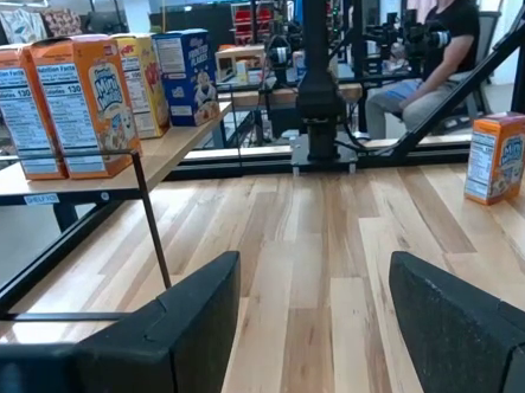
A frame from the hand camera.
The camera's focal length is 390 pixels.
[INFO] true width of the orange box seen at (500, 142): 7.9 centimetres
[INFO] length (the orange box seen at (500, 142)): 12.9 centimetres
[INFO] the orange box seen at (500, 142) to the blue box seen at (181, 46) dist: 44.3 centimetres
